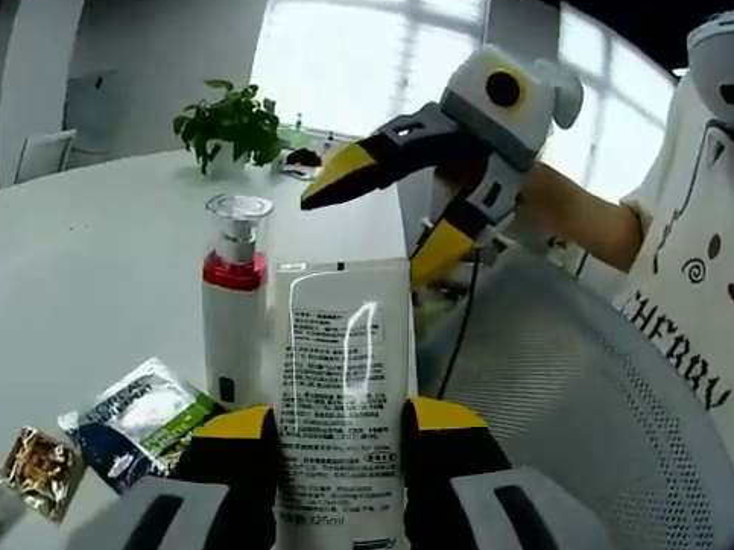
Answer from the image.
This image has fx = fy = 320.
Q: How far is the spot at pixel (85, 99) from me, looking through this camera? Use meters. Just the number.
A: 1.91
Q: What distance is the spot at pixel (397, 53) from the camera at? Use meters. Just the number.
A: 2.01
Q: What distance separates the spot at pixel (414, 207) from the camera? Use meters. Just the number.
A: 2.18
Q: What depth does the camera see the spot at pixel (108, 486) at? Use meters. Just the number.
A: 0.12
Q: For this image, is the spot at pixel (406, 47) less than 0.82 m away from the camera? Answer yes or no.
A: no
Q: does the spot at pixel (146, 152) sit further than 1 m away from the lens
Answer yes or no.
A: yes
